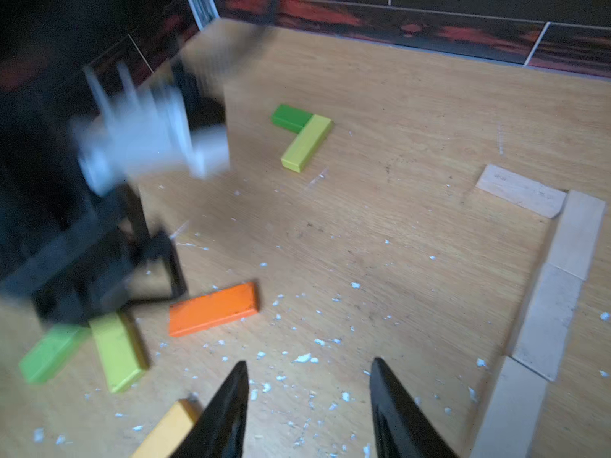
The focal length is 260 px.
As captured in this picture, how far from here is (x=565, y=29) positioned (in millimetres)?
349

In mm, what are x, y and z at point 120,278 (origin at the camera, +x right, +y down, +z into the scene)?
(-101, 25, 138)

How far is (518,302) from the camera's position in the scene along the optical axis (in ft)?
0.770

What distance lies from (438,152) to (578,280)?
0.180m

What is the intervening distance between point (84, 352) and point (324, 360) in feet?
0.833

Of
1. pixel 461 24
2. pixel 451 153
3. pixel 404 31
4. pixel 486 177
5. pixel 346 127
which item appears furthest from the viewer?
pixel 404 31

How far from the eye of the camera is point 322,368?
0.757ft

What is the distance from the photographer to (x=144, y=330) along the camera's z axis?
0.271m

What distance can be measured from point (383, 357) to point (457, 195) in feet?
0.610

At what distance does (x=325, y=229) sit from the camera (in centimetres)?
29.5

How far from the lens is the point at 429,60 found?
0.415m

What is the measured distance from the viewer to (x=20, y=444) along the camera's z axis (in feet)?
0.777

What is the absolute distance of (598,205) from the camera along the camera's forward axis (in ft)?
0.827

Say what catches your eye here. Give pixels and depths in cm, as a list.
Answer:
- yellow-green block (307, 142): 34.7 cm

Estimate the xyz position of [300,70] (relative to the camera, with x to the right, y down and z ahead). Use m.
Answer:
(-0.009, -0.262, 0.452)

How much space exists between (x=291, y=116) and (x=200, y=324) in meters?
0.287

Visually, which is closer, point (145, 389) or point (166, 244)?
point (166, 244)

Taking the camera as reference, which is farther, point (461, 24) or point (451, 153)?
point (461, 24)
